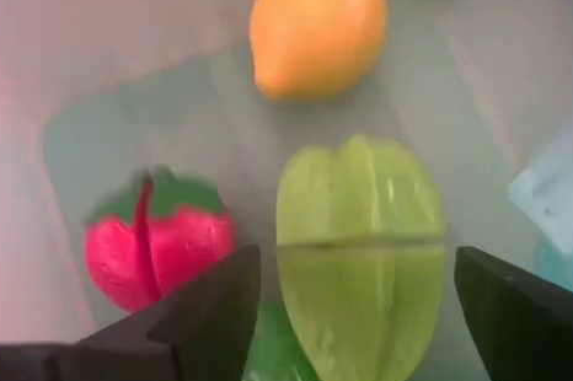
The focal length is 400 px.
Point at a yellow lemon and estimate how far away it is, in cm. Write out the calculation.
Location: (316, 36)
Endpoints: (250, 42), (383, 42)
Size in the image = 383 − 250 = 133 px
Real size ≈ 4.3 cm
Distance from the camera = focal length × real size ÷ size in the image = 400 × 4.3 ÷ 133 = 12.9 cm
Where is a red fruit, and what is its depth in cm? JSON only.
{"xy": [156, 252], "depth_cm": 10.6}
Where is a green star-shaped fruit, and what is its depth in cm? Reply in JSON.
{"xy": [360, 263], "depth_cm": 10.4}
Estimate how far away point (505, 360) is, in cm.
8.1
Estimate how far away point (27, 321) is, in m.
0.145
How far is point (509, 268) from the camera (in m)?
0.092
